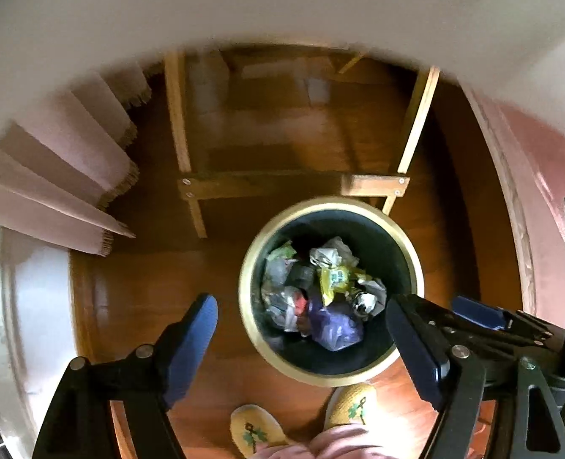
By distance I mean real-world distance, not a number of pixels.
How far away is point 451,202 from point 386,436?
616 mm

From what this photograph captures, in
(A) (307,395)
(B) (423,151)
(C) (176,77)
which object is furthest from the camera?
(B) (423,151)

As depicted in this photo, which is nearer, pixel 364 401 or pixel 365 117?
pixel 364 401

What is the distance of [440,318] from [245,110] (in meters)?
0.672

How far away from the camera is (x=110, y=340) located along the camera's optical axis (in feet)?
1.529

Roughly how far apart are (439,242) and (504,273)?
0.635 ft

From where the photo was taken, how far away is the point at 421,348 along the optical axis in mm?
71

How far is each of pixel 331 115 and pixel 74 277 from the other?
77.2cm

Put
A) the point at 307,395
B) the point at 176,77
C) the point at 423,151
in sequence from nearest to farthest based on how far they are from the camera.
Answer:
1. the point at 176,77
2. the point at 307,395
3. the point at 423,151

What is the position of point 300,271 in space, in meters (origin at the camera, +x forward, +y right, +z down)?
(0.406, 0.027, 0.066)

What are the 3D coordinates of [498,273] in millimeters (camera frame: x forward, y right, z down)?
(403, 445, 91)

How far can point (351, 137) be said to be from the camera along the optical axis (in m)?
0.636

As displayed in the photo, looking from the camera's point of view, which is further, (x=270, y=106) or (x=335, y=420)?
(x=270, y=106)

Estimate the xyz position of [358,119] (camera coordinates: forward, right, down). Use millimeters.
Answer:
(654, 205, -302)

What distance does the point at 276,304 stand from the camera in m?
0.404

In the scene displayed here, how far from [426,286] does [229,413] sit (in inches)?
20.47

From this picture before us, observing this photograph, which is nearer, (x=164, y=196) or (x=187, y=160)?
(x=187, y=160)

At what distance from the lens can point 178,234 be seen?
0.544 m

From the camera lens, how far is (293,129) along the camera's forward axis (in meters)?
0.630

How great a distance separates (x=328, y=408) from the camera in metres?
0.436

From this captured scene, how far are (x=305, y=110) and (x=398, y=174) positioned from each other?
338 mm

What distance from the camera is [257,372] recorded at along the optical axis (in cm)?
47.8

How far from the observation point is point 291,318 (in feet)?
1.304
